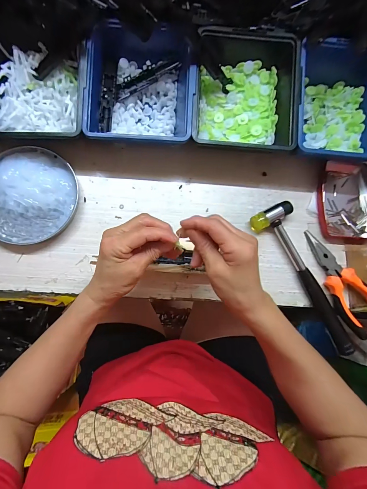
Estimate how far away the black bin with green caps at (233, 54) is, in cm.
35.9
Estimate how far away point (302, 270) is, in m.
0.349
